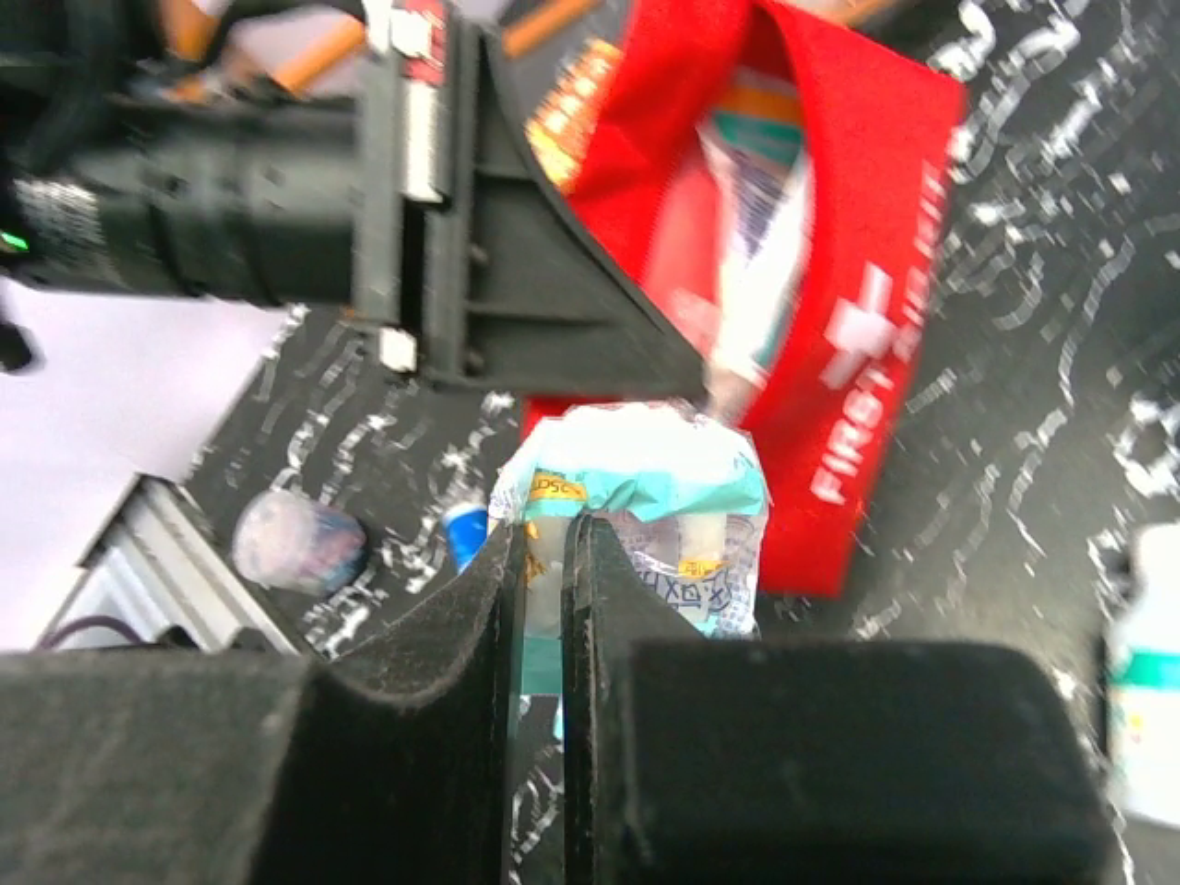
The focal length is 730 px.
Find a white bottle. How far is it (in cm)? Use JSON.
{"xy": [1145, 637], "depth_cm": 25.1}
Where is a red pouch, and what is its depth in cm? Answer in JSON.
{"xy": [882, 115], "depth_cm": 19.8}
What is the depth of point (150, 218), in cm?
19.1
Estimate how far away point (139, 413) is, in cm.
59.8
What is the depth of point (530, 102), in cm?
54.7
